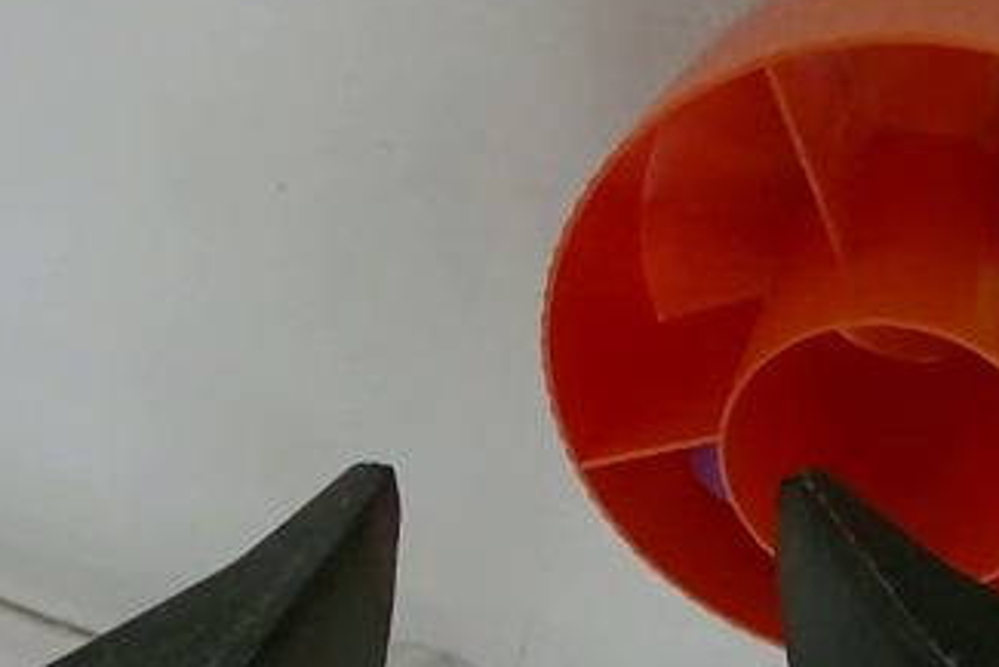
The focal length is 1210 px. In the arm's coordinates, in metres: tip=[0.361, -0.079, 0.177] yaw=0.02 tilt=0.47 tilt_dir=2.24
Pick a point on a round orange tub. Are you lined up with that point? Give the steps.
Round orange tub: at (791, 284)
Going straight down, the gripper lands at: (809, 67)
Gap right in the picture: about 0.012 m
Gap up in the picture: about -0.016 m
Picture right, in the arm's axes = (cos(yaw), sin(yaw)) = (cos(0.02), sin(0.02)) = (1.000, 0.020)
Picture up, in the arm's axes = (-sin(yaw), cos(yaw)) = (-0.020, 1.000)
Move = gap right * picture right + gap up * picture up = 0.012 * (1.000, 0.020) + (-0.016) * (-0.020, 1.000) = (0.012, -0.016) m
Target = tip + move = (0.361, -0.079) + (0.012, -0.016) = (0.373, -0.095) m
Distance to move = sqrt(0.012^2 + (-0.016)^2) = 0.02000 m
Lined up (within 0.02 m)? 0.02000 >= 0.02, so no
